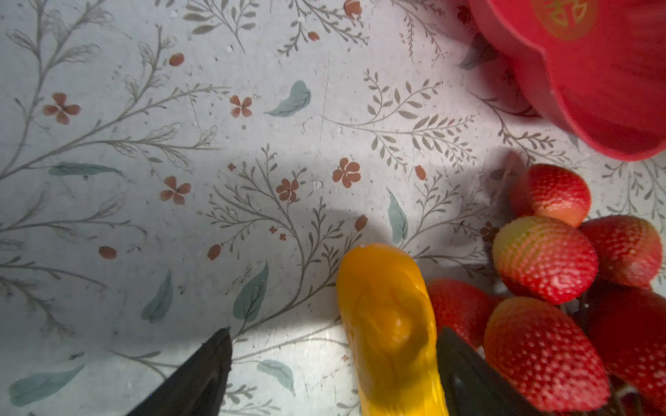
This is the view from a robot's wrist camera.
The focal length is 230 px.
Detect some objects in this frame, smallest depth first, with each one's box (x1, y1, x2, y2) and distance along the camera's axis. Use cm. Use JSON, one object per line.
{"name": "red strawberry", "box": [484, 297, 610, 412], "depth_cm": 8.7}
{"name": "yellow plastic pepper", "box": [337, 244, 449, 416], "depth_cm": 9.6}
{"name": "red strawberry", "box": [493, 216, 598, 304], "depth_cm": 9.8}
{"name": "red strawberry", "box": [427, 278, 498, 348], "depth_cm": 11.9}
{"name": "red strawberry", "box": [510, 164, 591, 227], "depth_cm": 12.6}

